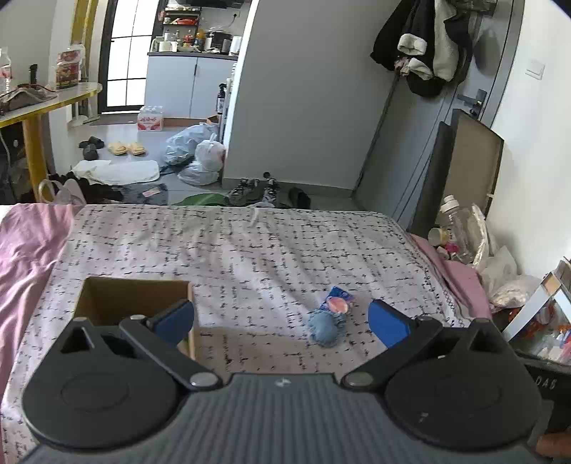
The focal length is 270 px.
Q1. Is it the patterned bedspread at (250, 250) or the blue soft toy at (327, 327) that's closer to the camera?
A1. blue soft toy

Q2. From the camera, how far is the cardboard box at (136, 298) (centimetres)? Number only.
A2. 31.5

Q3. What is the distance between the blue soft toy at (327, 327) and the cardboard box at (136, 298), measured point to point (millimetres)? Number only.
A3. 290

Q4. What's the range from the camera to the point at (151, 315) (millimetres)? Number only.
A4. 336

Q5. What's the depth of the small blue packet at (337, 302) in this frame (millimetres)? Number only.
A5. 459

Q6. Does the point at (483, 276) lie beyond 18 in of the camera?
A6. yes

